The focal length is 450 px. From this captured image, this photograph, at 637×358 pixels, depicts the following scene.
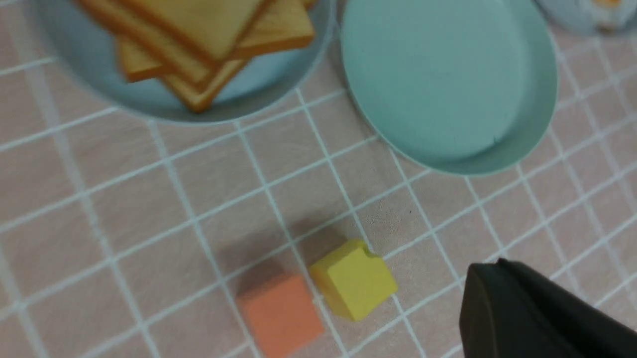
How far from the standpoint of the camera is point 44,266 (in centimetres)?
25.3

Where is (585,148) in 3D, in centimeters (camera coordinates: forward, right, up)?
(39.4, 23.1, 3.2)

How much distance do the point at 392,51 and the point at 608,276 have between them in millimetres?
259

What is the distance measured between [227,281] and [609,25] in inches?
16.41

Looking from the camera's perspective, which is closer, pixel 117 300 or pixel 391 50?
pixel 117 300

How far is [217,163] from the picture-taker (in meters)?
0.29

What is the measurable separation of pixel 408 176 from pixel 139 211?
0.19 meters

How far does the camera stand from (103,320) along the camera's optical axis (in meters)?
0.26

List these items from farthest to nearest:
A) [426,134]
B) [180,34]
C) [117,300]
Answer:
[426,134]
[117,300]
[180,34]

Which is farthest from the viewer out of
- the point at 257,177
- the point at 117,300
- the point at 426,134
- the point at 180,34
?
the point at 426,134

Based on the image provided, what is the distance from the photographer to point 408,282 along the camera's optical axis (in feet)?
1.05

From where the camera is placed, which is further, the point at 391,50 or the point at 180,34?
the point at 391,50

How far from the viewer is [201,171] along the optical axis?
0.29 m

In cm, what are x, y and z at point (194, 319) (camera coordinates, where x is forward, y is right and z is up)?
(27.3, -7.6, -8.2)

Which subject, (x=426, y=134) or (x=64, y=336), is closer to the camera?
(x=64, y=336)

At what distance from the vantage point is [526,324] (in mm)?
89

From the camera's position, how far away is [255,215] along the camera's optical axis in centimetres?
29.5

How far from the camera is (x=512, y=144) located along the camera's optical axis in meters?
0.36

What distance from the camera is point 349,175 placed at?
1.053 ft

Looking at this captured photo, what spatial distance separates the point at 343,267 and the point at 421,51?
0.19 metres

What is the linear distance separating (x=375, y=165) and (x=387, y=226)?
0.148 ft

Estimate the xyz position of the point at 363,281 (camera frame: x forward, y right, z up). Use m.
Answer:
(0.273, 0.026, -0.059)

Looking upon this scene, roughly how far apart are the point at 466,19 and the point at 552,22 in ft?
0.31
